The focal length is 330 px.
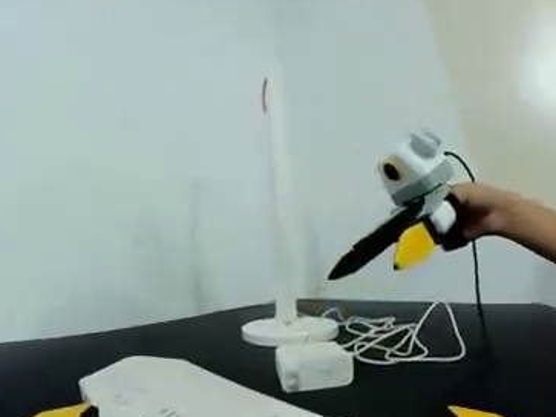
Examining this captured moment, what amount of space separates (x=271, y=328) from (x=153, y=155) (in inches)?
17.14

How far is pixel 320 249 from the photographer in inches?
36.49

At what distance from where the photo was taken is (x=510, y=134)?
592 mm

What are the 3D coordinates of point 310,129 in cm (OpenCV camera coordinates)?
(9.7, -24.2, 96.6)

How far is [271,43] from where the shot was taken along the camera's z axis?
1.009 metres

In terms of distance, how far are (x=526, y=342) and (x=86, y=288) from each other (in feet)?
2.306

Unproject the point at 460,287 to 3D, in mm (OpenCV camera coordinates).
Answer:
(432, 171, 659)

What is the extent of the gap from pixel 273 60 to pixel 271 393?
0.996 m

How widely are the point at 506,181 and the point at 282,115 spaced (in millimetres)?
515

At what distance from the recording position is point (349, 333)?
447mm

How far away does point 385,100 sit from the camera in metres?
0.806

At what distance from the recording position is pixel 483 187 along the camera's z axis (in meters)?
0.332

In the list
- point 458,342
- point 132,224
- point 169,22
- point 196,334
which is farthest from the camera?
point 169,22

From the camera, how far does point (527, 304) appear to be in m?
0.526

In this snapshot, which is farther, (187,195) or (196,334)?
(187,195)

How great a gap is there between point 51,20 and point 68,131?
0.272 metres

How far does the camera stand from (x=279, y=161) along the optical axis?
1.758ft

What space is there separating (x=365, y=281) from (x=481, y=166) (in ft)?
1.403

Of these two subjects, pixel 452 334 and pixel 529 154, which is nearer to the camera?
pixel 452 334

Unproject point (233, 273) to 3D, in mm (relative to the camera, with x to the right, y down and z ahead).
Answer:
(-109, 159, 778)

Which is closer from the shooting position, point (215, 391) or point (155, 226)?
point (215, 391)

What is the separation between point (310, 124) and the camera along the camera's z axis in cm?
96.7

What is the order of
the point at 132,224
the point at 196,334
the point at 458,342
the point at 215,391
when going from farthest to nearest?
the point at 132,224, the point at 196,334, the point at 458,342, the point at 215,391
